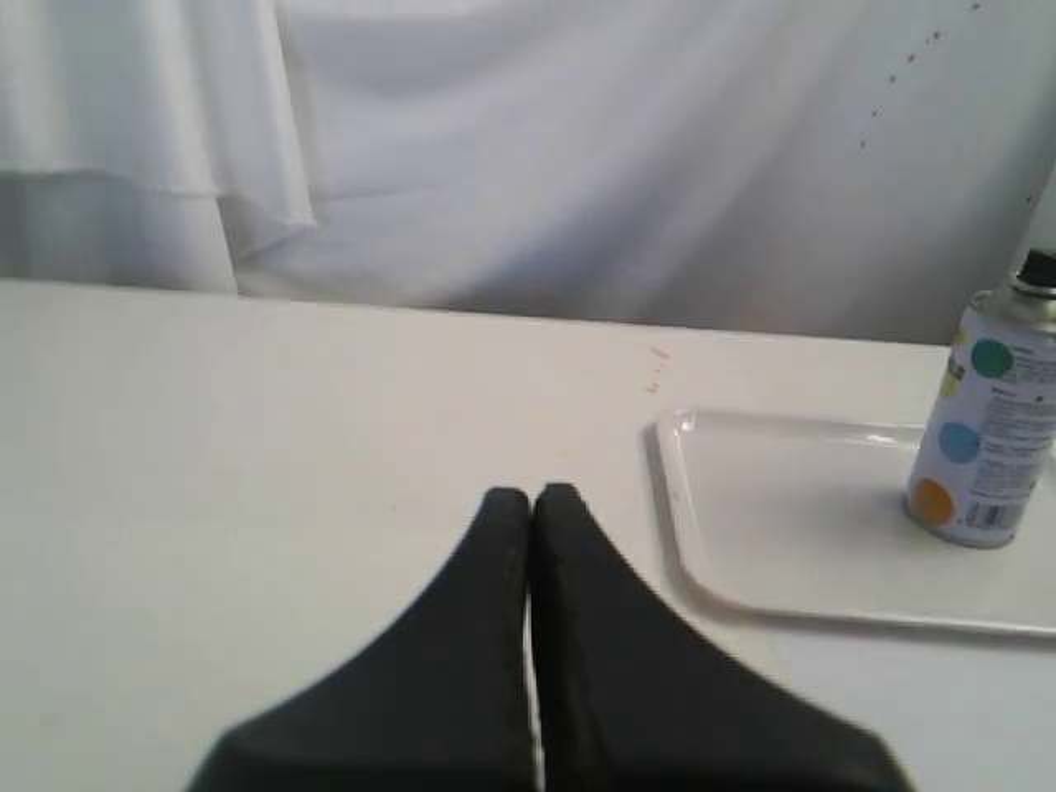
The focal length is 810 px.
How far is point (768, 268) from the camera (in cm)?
92.0
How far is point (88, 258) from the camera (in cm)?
87.2
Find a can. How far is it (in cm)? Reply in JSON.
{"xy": [984, 452], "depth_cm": 44.8}
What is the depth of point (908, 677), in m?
0.377
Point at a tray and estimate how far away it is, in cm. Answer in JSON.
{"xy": [794, 527], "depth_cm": 47.7}
